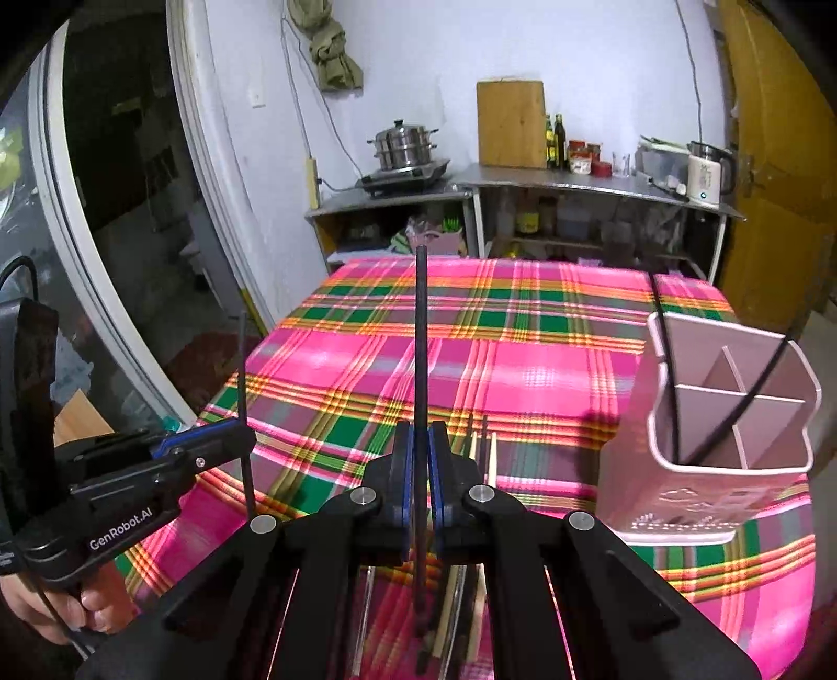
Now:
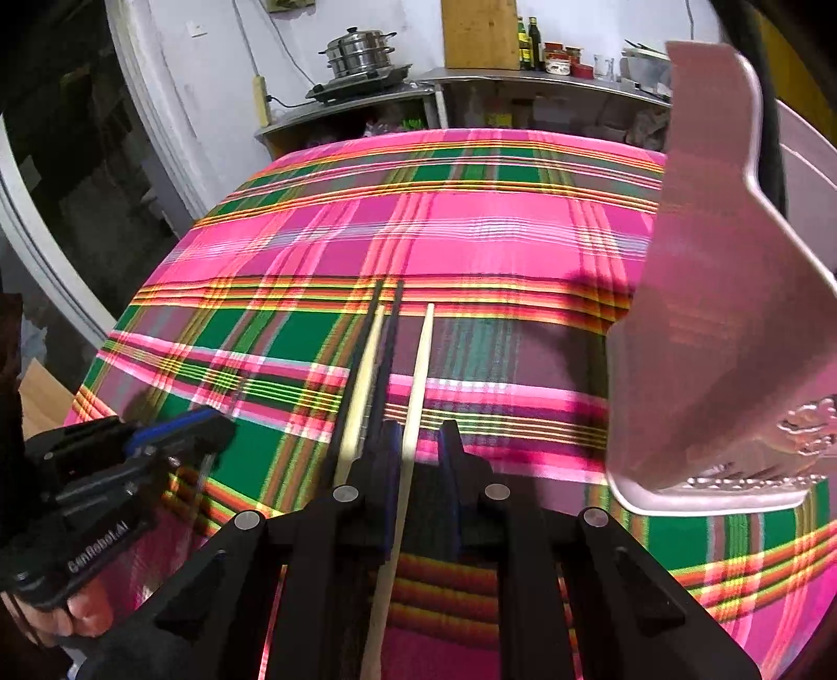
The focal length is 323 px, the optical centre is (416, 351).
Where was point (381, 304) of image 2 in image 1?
[474, 430]
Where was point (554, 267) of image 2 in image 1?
[574, 408]
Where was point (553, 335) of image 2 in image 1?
[571, 453]
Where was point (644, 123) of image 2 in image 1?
[655, 216]
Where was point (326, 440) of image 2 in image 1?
hidden
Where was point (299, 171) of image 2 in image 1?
[375, 289]
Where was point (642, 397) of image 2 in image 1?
[613, 486]
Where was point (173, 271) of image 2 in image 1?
[275, 366]
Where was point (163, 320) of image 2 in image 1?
[281, 413]
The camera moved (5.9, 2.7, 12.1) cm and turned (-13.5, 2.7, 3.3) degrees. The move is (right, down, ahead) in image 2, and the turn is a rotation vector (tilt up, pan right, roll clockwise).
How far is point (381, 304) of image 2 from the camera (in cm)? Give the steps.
In image 1: (474, 430)
Lens distortion: small
Corrected for the turn = (474, 430) rotated by (13.5, -2.7, -3.3) degrees = (459, 349)
Shift in x = 459 - 381 = 78 px
Pixels from centre = 459 - 416 = 43 px
Depth = (focal length * move right - pixels from centre * move ahead) / shift = (323 * 5.9 - 43 * 12.1) / 78 = (1905.7 - 520.3) / 78 = 1385.4 / 78 = 17.8 cm
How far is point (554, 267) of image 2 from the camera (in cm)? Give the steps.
In image 1: (574, 408)
Lens distortion: too large to triangulate
Estimated depth ~ 17.2 cm
